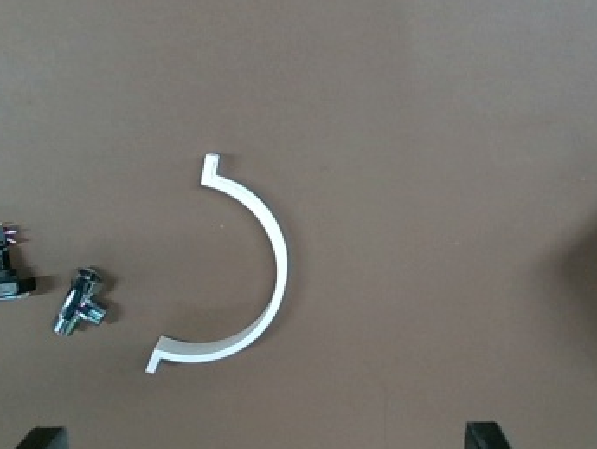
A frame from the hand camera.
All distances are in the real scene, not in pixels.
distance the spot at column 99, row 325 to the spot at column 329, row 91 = 28.7 centimeters
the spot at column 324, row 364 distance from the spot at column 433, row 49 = 28.7 centimeters
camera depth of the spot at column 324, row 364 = 60.0 centimeters
